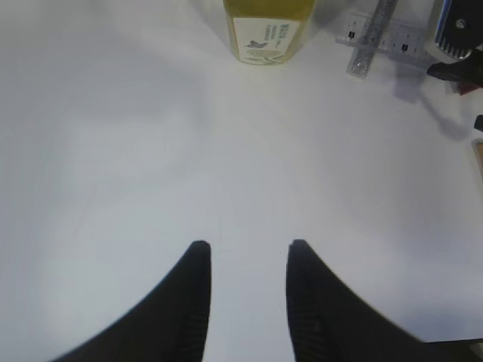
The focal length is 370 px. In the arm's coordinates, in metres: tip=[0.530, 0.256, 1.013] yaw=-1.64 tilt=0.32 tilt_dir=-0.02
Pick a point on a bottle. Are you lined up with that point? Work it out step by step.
Bottle: pixel (268, 31)
Where the gripper would land: (248, 189)
Error right in the picture ~ 0.012 m
Error up in the picture ~ 0.121 m
Picture right, in the arm's axes = (cos(yaw), sin(yaw)) = (cos(-1.64), sin(-1.64)) = (-0.069, -0.998)
Picture up, in the arm's axes = (-sin(yaw), cos(yaw)) = (0.998, -0.069)
Move = error right * picture right + error up * picture up = 0.012 * (-0.069, -0.998) + 0.121 * (0.998, -0.069) = (0.120, -0.020) m
New position = tip + move = (0.530, 0.256) + (0.120, -0.020) = (0.650, 0.236) m
Distance to move = sqrt(0.120**2 + (-0.020)**2) = 0.122 m
Lined up (within 0.02 m)? 0.122 >= 0.02, so no
